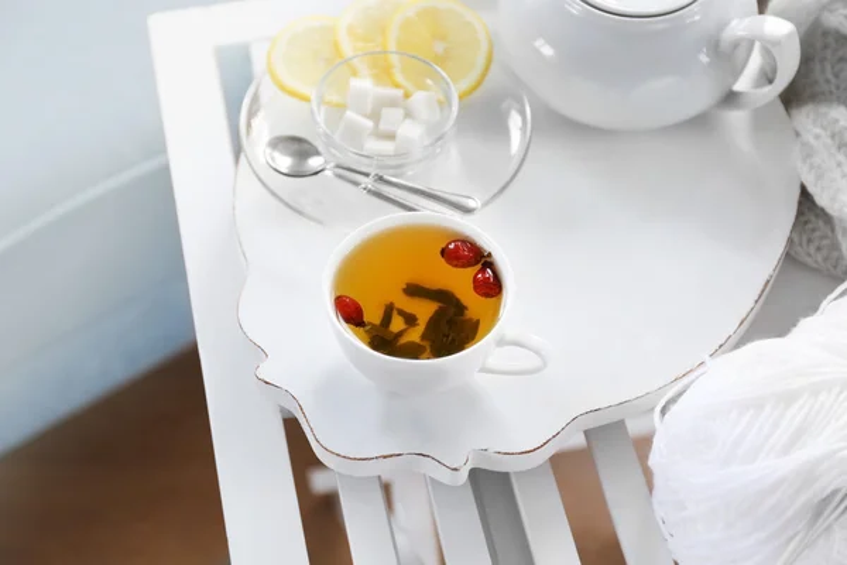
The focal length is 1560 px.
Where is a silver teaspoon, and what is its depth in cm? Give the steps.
Pixel: (315, 164)
Opposite edges: (267, 147), (479, 206)
Size in the image = √((479 - 267)² + (206 - 147)²) = 220 px
Physical size ≈ 12.7 cm
Depth = focal length · physical size / size in the image = 1560 · 12.7 / 220 = 90.1 cm
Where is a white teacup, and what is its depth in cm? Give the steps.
Pixel: (434, 367)
Opposite edges: (326, 271), (538, 370)
Size in the image = √((538 - 326)² + (370 - 271)²) = 234 px
Physical size ≈ 11.9 cm
Depth = focal length · physical size / size in the image = 1560 · 11.9 / 234 = 79.3 cm
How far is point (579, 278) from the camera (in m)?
0.86
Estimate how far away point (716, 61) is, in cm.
86.7
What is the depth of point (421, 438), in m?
0.81
